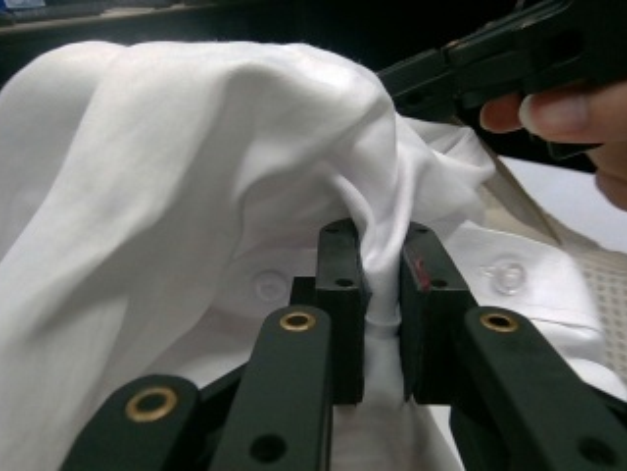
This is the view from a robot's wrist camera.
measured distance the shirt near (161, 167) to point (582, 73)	133 millimeters
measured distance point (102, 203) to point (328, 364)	64 millimeters
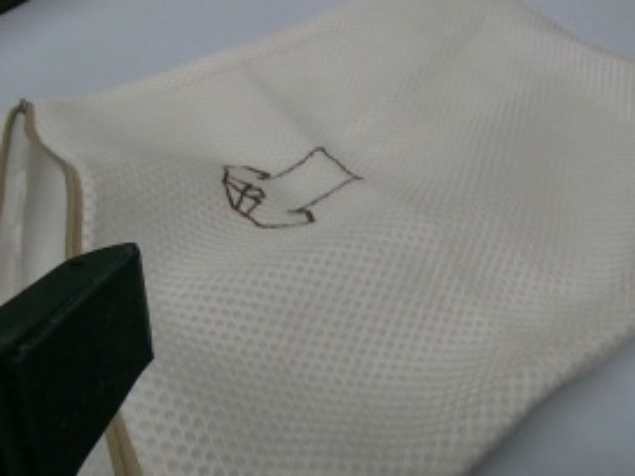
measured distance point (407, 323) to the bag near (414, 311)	5 millimeters
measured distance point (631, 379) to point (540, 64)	188 millimeters
